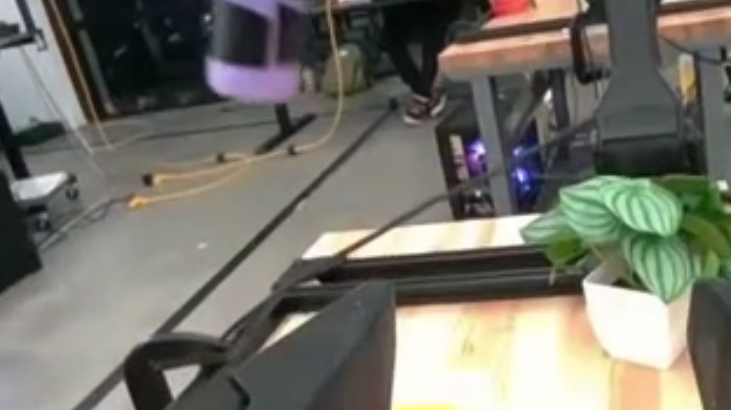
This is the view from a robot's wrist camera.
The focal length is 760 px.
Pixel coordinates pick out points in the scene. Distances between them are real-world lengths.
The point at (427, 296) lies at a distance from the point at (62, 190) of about 455.3 centimetres.
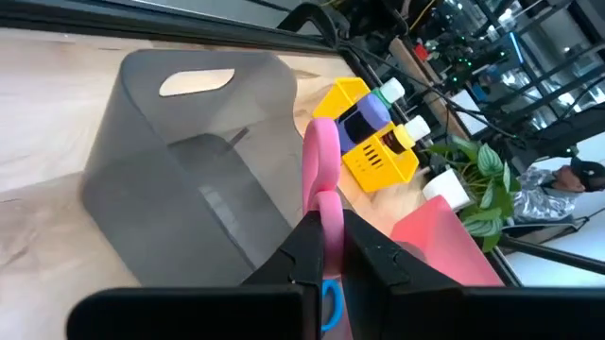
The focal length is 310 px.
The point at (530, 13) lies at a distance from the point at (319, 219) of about 529.0 centimetres.
